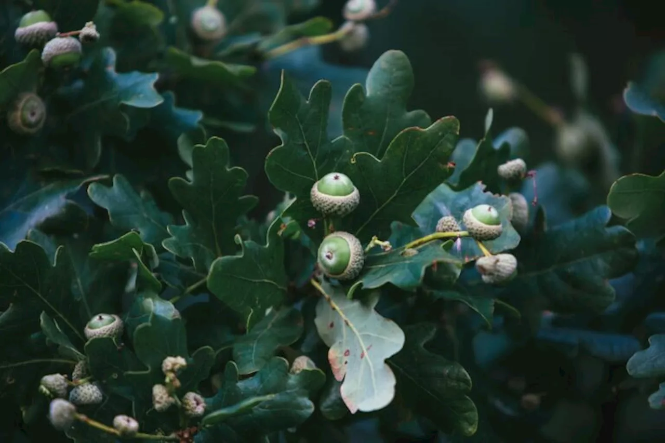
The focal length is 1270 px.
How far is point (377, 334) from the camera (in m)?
0.41
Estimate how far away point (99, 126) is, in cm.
47.6
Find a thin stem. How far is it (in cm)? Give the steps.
Location: (435, 237)
Endpoints: (404, 246), (467, 232)
Size in the image = sqrt((467 - 404)**2 + (246 - 232)**2) = 65 px
Real size ~ 2.1 cm
Distance = focal length * real size / size in the image = 1270 * 2.1 / 65 = 41.0 cm
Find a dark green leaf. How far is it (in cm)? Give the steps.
Location: (575, 263)
Endpoints: (506, 290), (634, 239)
Size in the image = sqrt((634 - 506)**2 + (290 - 239)**2) = 138 px
Real size ~ 5.1 cm
Distance = focal length * real size / size in the image = 1270 * 5.1 / 138 = 46.9 cm
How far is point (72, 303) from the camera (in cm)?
43.3
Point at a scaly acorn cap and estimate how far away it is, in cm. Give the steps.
Location: (334, 195)
Endpoints: (309, 193), (360, 197)
Size in the image = sqrt((360 - 309)**2 + (197 - 193)**2) = 51 px
Real size ~ 1.7 cm
Distance = focal length * real size / size in the image = 1270 * 1.7 / 51 = 42.3 cm
